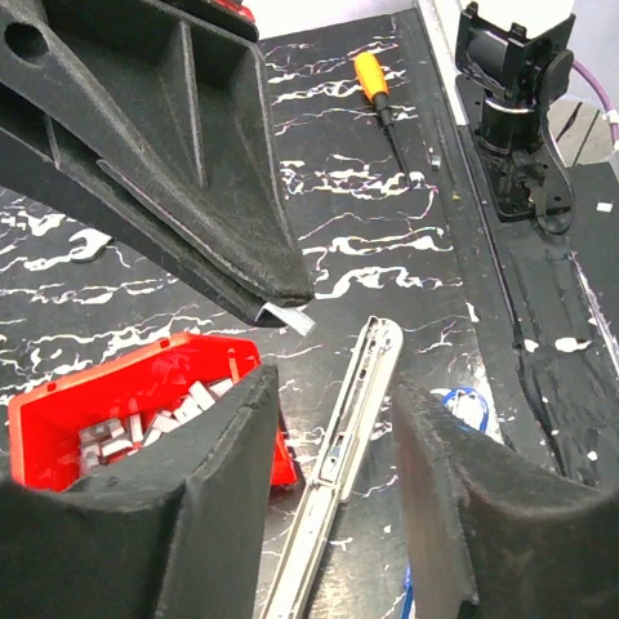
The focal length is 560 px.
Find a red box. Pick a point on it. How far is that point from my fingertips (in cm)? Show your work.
Where the fingertips would meet: pixel (331, 381), depth ≈ 14.9 cm
Red box: pixel (139, 383), depth ≈ 43.5 cm
Forward = object depth - fingertip depth = 43.5 - 14.9 = 28.6 cm
Right of the fingertips ≈ -15.4 cm
Down from the fingertips ≈ 3.6 cm
Total distance = √(forward² + right² + down²) = √(28.6² + (-15.4)² + 3.6²) = 32.7 cm
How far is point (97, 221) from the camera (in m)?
0.14
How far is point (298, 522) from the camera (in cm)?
40.1
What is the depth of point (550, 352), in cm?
45.4
